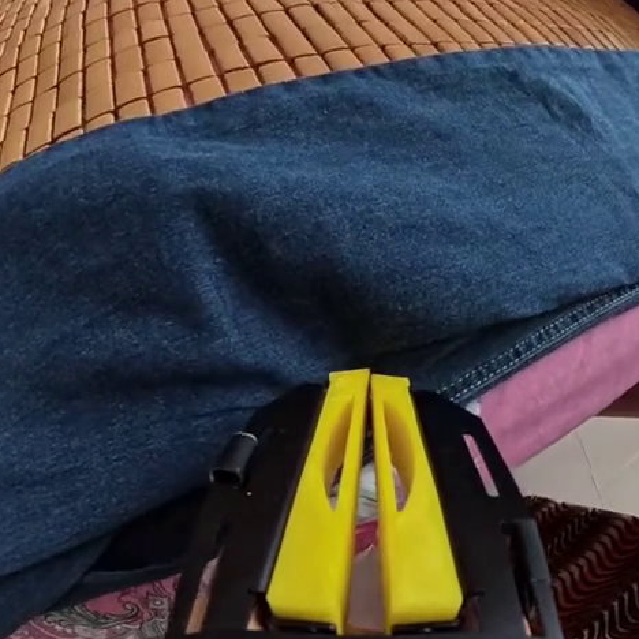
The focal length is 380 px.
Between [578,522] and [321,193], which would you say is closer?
[321,193]

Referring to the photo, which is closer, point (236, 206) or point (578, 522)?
point (236, 206)

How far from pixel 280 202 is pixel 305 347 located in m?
0.07

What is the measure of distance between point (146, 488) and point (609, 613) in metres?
0.38

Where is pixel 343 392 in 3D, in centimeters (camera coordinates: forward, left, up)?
(11.2, -0.7, -2.1)

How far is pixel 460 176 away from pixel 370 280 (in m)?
0.08

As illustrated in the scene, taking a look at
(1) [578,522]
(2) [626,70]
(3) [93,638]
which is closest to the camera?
(3) [93,638]

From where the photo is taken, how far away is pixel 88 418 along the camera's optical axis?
151 millimetres

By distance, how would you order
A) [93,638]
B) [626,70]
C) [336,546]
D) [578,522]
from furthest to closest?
[578,522], [626,70], [93,638], [336,546]

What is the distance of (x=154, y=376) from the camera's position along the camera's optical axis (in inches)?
6.21

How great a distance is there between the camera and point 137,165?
174 millimetres

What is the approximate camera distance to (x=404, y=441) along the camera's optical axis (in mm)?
92

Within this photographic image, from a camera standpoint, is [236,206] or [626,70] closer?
[236,206]

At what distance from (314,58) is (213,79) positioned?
69mm

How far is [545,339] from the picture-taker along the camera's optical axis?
17.6cm

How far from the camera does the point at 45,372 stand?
155mm

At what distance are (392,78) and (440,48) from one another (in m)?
0.08

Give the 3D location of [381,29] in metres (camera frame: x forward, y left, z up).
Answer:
(0.255, -0.039, 0.230)

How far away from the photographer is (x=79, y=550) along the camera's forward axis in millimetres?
131

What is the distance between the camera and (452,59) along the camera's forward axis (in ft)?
0.74

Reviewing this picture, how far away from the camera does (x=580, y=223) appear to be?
0.19m

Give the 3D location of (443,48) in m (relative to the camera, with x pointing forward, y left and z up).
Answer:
(0.250, -0.086, 0.214)

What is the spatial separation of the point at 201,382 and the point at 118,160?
0.394 ft
